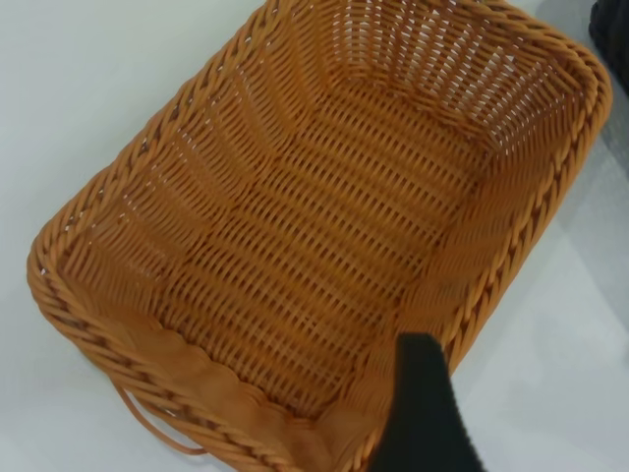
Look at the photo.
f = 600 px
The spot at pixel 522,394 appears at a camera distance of 41 cm.
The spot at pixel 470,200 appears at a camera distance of 44 cm.
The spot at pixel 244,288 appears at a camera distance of 42 cm.
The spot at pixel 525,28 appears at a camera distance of 39 cm.
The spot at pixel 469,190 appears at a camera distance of 44 cm.
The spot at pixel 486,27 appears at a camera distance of 40 cm.
